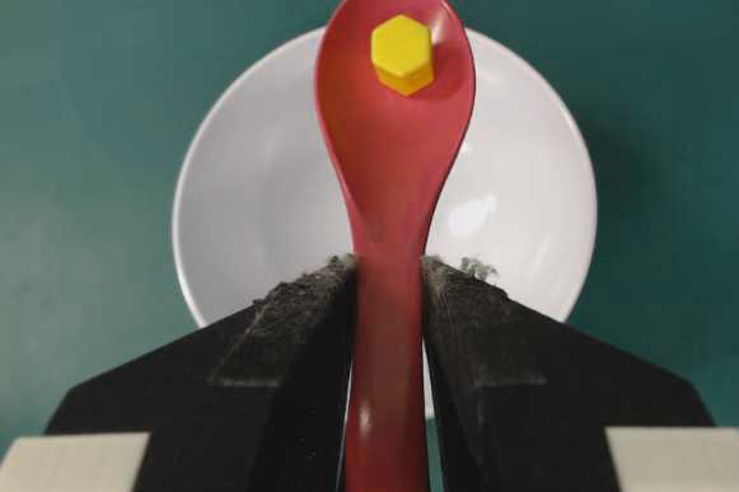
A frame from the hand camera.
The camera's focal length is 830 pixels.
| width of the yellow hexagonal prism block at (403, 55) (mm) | 13 |
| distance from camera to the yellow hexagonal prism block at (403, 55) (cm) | 18 |
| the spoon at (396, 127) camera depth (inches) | 7 |
